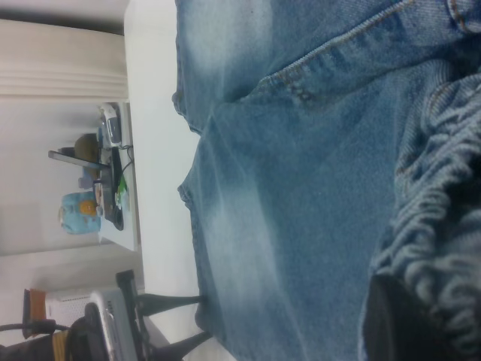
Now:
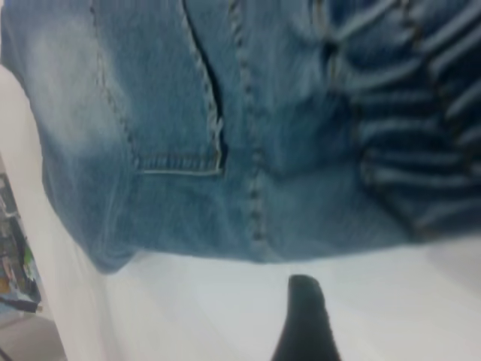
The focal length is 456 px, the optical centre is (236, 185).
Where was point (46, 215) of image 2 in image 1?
[162, 144]
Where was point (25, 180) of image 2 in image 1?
[148, 109]
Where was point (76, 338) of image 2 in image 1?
[161, 265]
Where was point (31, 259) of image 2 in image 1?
[125, 189]
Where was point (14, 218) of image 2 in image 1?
[117, 148]
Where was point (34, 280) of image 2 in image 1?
[122, 209]
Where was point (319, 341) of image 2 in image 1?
on the gripper
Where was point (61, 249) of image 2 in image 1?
[169, 178]
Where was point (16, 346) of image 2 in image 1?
[90, 266]
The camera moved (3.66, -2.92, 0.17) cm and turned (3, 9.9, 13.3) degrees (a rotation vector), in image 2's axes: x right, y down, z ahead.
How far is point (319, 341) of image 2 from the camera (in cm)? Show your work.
Same point in image 1: it moves with the camera, so can't triangulate
Estimated depth ≈ 9.0 cm
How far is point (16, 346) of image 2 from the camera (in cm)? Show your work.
Same point in image 1: (90, 266)
Lens distortion: small
Corrected for the turn = (90, 266) rotated by (-3, -9.9, -13.3) degrees = (23, 341)
Shift in x = 23 - 16 = 7 px, too small to triangulate
Estimated depth ≈ 293.9 cm
